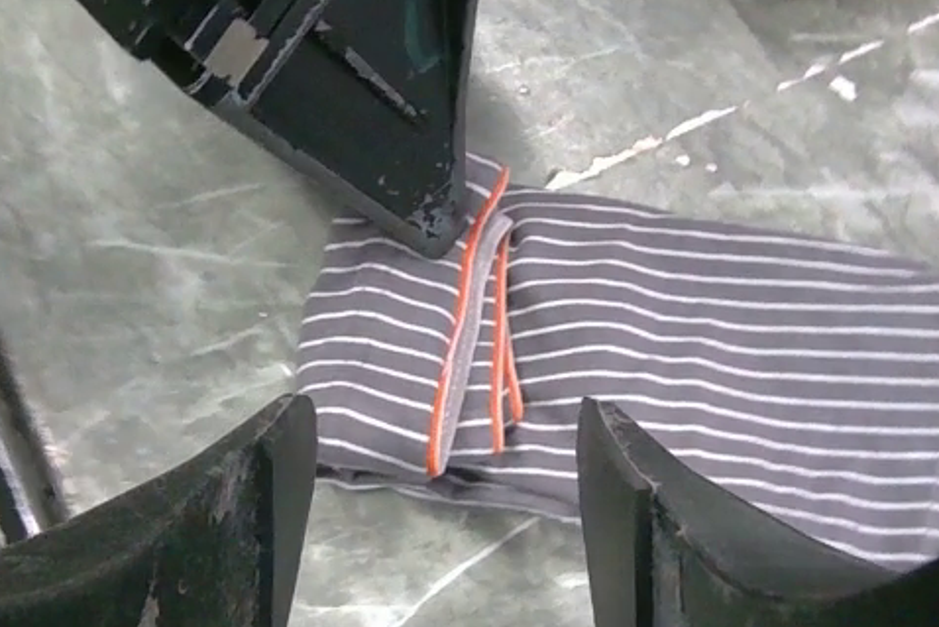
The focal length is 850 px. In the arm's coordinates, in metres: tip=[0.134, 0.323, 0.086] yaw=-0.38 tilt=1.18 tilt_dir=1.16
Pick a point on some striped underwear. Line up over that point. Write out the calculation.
Striped underwear: pixel (884, 392)
Spot straight below the gripper: (441, 463)
Gap right in the image ~ 0.122 m
Gap up in the image ~ 0.023 m
Image right, in the arm's axes = (cos(yaw), sin(yaw)) = (cos(-0.38), sin(-0.38)) = (0.929, -0.371)
Image up, in the arm's axes = (-sin(yaw), cos(yaw)) = (0.371, 0.929)
Move = gap right * image right + gap up * image up = 0.122 * (0.929, -0.371) + 0.023 * (0.371, 0.929) = (0.122, -0.024) m
Target = tip + move = (0.134, 0.323) + (0.122, -0.024) = (0.256, 0.299) m
Length of the move = sqrt(0.122**2 + (-0.024)**2) = 0.124 m
Already lined up (within 0.02 m)? 0.124 >= 0.02, so no
